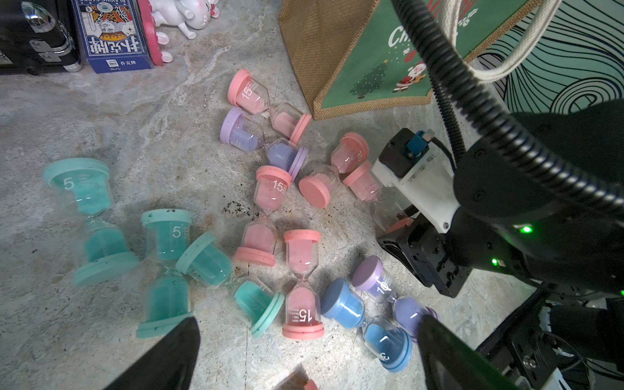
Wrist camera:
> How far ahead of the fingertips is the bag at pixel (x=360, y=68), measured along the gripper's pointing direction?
25 cm.
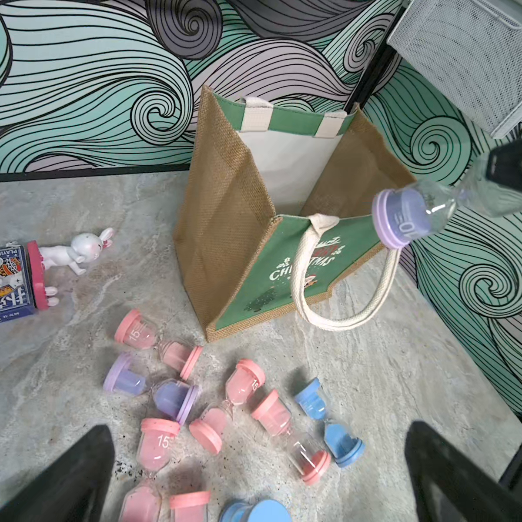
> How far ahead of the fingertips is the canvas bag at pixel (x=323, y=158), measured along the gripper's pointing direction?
42 cm.
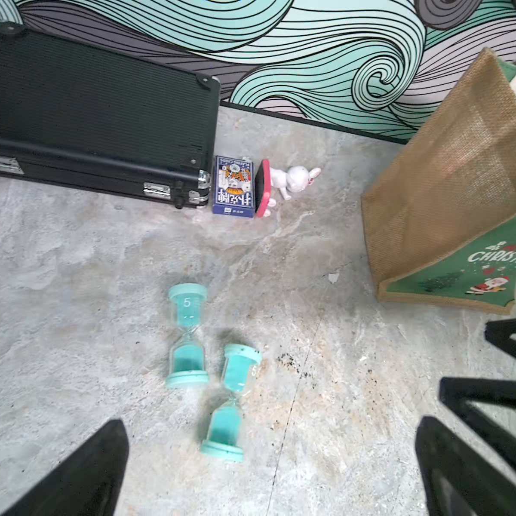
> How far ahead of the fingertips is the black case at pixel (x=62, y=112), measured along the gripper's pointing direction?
33 cm.
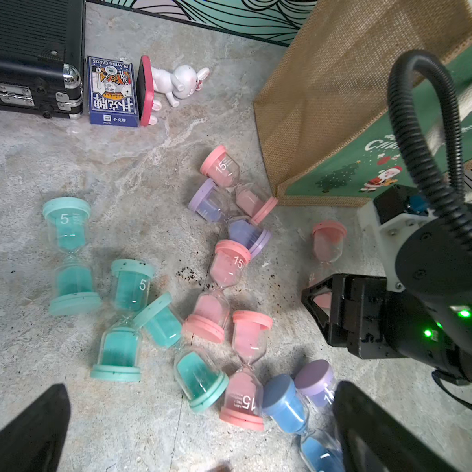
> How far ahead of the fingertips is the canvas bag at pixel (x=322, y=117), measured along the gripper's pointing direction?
27 cm.
